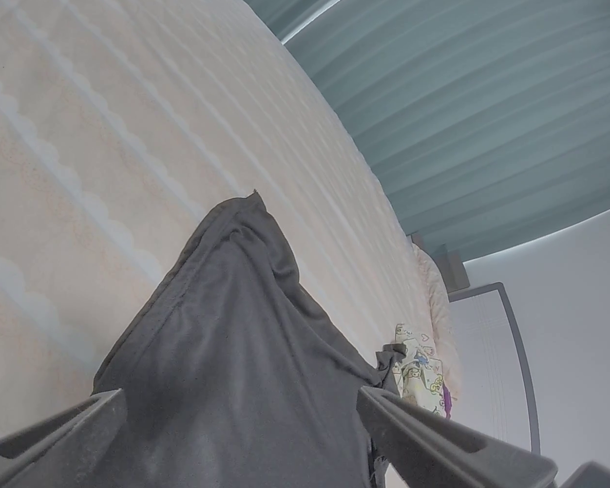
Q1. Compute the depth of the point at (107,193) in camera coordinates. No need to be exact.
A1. 6 inches

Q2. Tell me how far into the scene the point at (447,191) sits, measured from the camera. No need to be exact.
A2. 60 inches

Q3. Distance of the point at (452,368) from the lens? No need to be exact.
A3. 40 inches

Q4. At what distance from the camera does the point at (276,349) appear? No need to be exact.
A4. 9 inches

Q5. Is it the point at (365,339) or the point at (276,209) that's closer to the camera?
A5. the point at (276,209)

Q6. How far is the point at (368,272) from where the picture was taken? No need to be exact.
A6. 23 inches

